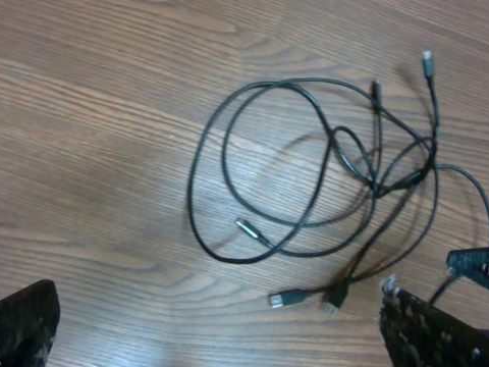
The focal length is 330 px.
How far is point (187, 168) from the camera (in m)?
0.372
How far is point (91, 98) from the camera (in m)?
0.361
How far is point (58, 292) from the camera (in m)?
0.351
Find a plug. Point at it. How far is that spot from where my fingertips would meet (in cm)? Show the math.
Where the fingertips would meet: at (221, 301), depth ≈ 9.5 cm
Plug: at (336, 296), depth ≈ 37.7 cm
Forward = object depth - fingertip depth = 37.7 - 9.5 = 28.2 cm
Right of the fingertips ≈ 12.9 cm
Down from the fingertips ≈ 9.5 cm
Straight-line distance = √(forward² + right² + down²) = √(28.2² + 12.9² + 9.5²) = 32.4 cm
